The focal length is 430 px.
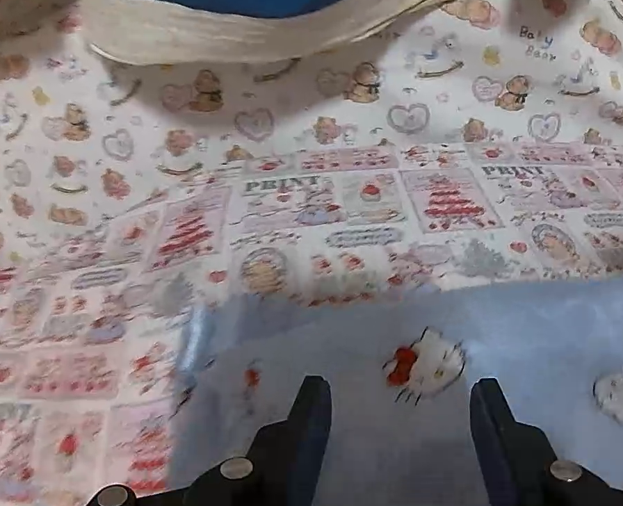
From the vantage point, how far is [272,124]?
34.3 cm

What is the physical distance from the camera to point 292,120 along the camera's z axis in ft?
1.123

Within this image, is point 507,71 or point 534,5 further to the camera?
point 507,71

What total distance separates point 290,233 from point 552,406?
176 mm

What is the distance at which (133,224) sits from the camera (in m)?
0.303

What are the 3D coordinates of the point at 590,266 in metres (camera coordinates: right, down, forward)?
(0.164, 0.006, 0.215)

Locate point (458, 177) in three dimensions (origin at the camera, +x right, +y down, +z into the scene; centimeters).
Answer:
(10.4, -5.5, 29.1)

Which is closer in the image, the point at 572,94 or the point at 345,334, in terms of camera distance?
the point at 345,334

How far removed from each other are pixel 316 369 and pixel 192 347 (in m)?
0.057

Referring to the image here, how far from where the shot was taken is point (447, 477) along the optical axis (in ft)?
0.372

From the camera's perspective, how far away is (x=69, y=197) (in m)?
0.383

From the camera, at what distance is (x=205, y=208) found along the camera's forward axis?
28.8cm

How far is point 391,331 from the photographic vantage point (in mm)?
152

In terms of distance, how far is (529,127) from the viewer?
0.344 meters

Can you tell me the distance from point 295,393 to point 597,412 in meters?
0.107

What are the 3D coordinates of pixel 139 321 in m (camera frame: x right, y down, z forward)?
(-0.098, 0.036, 0.224)

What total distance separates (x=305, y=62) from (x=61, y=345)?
26.1 cm

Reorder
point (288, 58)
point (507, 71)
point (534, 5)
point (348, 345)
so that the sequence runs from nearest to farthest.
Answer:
point (348, 345) → point (288, 58) → point (534, 5) → point (507, 71)

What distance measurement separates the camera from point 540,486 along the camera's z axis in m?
0.063

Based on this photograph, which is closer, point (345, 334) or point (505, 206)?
point (345, 334)

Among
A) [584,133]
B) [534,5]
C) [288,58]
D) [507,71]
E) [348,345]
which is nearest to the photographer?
[348,345]

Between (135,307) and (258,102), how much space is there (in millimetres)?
189

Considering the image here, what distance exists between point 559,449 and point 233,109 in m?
0.323
